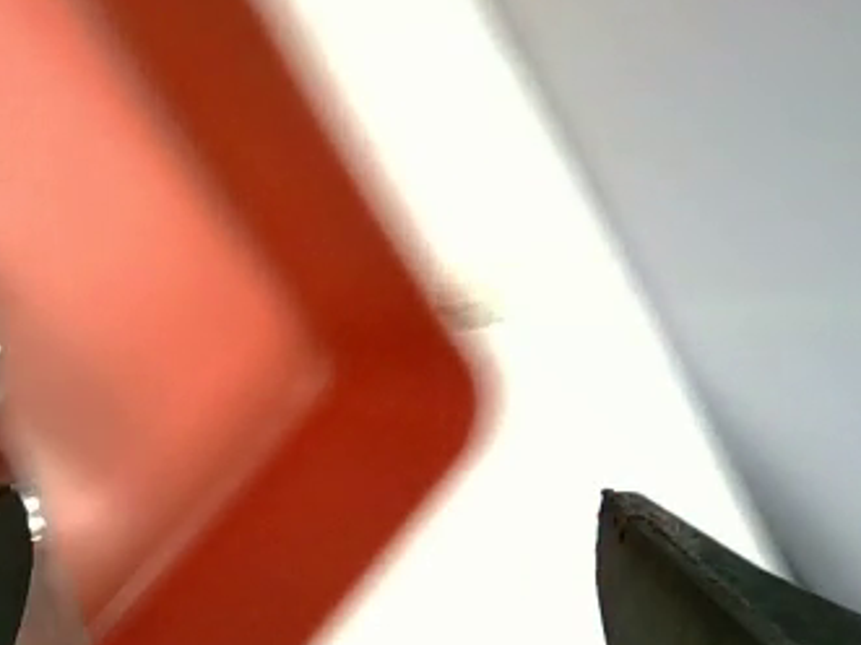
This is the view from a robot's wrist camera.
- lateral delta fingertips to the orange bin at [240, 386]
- Left 2.1 cm.
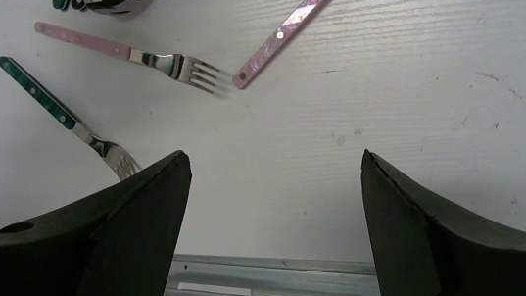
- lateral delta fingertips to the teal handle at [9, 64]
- Left 28.5 cm.
